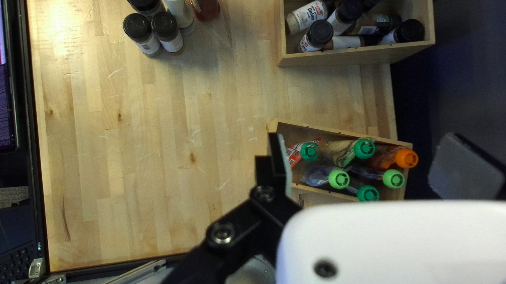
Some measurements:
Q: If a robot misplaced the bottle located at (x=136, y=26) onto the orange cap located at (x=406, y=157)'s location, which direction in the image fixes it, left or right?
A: Left.
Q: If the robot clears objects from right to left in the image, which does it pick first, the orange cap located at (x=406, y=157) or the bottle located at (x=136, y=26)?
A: The orange cap.
